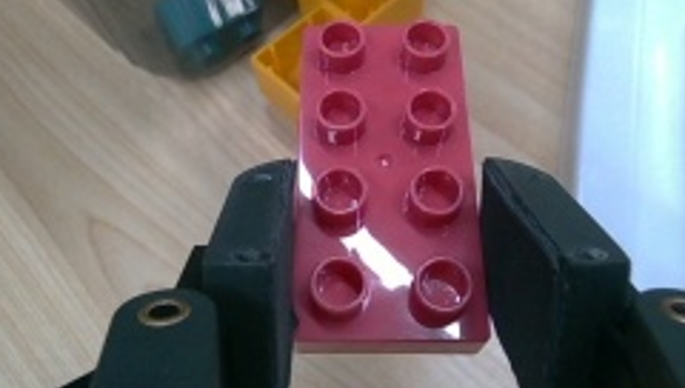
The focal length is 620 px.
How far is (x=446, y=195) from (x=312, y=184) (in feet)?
0.078

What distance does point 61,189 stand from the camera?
0.202 meters

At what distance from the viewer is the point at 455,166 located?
0.112 m

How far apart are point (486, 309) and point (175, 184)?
13.1cm

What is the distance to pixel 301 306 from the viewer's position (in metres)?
0.095

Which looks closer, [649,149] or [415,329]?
[415,329]

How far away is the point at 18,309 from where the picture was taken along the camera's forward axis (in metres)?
0.185

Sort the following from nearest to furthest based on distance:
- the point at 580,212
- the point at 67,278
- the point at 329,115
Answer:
the point at 580,212, the point at 329,115, the point at 67,278

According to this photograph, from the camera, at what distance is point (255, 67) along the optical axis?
0.632 ft

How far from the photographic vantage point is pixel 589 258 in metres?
0.072

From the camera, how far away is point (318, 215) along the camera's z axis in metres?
0.103

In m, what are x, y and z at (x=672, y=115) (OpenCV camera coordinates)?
(0.103, -0.025, 0.193)

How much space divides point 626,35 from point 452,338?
0.152 m

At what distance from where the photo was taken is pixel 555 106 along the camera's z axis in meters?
0.204

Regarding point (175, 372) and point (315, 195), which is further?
point (315, 195)

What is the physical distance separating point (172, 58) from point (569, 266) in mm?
165

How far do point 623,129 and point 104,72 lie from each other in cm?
17.7

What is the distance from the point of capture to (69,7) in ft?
0.780

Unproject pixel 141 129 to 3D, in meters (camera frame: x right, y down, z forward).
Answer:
(-0.069, -0.022, 0.210)

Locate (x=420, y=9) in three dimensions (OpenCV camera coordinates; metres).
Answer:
(0.027, -0.065, 0.215)

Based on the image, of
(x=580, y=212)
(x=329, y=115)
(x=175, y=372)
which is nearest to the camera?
(x=175, y=372)

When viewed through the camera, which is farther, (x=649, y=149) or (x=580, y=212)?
(x=649, y=149)

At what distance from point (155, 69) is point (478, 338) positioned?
159mm
